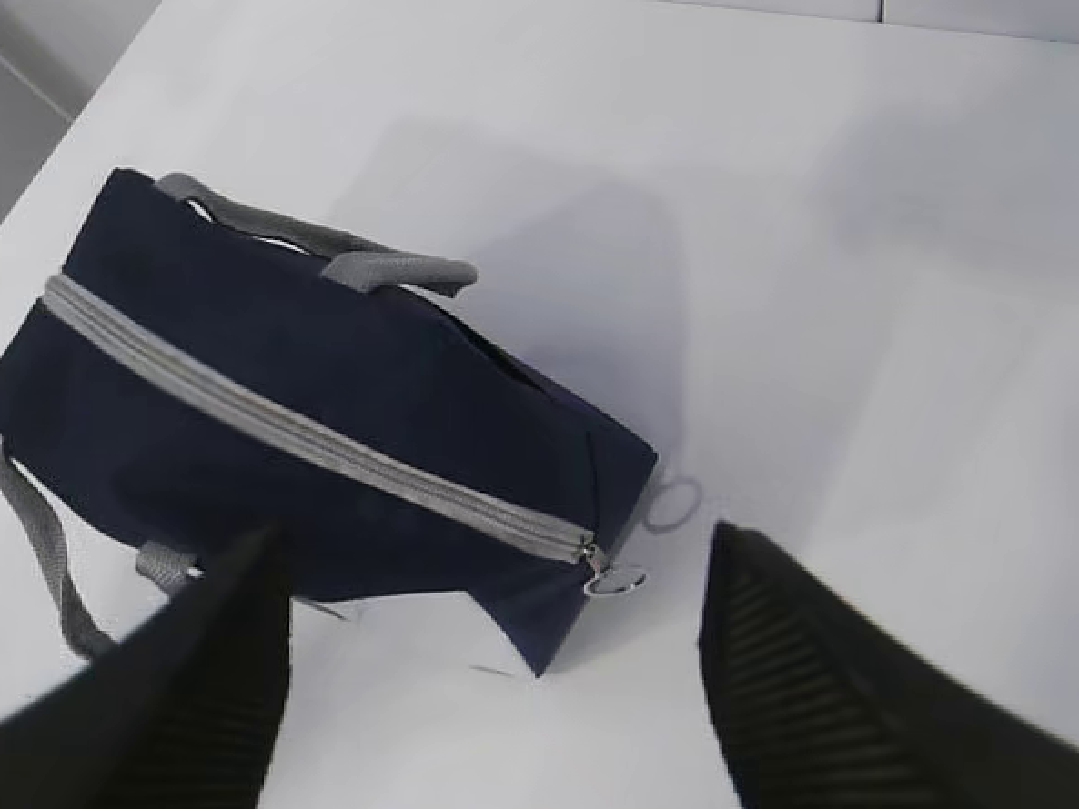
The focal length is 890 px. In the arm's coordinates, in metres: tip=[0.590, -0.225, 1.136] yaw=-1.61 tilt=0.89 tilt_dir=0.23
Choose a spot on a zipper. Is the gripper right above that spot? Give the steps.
Zipper: at (546, 537)
Spot straight below the gripper: (714, 739)
Error right in the image ≈ -0.044 m
Error up in the image ≈ 0.065 m
Image right, in the arm's axes = (cos(yaw), sin(yaw)) = (cos(-1.61), sin(-1.61)) = (-0.039, -0.999)
Image up, in the arm's axes = (-sin(yaw), cos(yaw)) = (0.999, -0.039)
Move = error right × image right + error up × image up = -0.044 × (-0.039, -0.999) + 0.065 × (0.999, -0.039) = (0.067, 0.041) m
Target = tip + move = (0.590, -0.225) + (0.067, 0.041) = (0.657, -0.184) m
Length of the move = √(0.067² + 0.041²) = 0.079 m
Lined up (within 0.02 m)? 0.079 ≥ 0.02, so no
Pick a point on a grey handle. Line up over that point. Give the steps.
Grey handle: at (364, 264)
Spot straight below the gripper: (714, 739)
Error right in the image ≈ -0.085 m
Error up in the image ≈ 0.147 m
Image right, in the arm's axes = (cos(yaw), sin(yaw)) = (cos(-1.61), sin(-1.61)) = (-0.039, -0.999)
Image up, in the arm's axes = (-sin(yaw), cos(yaw)) = (0.999, -0.039)
Move = error right × image right + error up × image up = -0.085 × (-0.039, -0.999) + 0.147 × (0.999, -0.039) = (0.150, 0.079) m
Target = tip + move = (0.590, -0.225) + (0.150, 0.079) = (0.740, -0.146) m
Length of the move = √(0.150² + 0.079²) = 0.170 m
Lined up already (within 0.02 m)? 0.170 ≥ 0.02, so no
